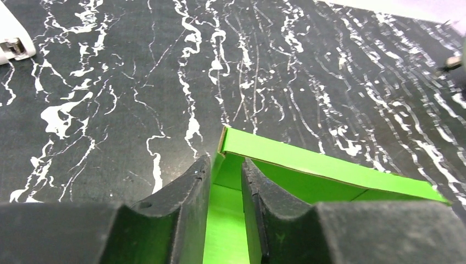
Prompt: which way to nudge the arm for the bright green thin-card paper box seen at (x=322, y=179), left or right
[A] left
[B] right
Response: B

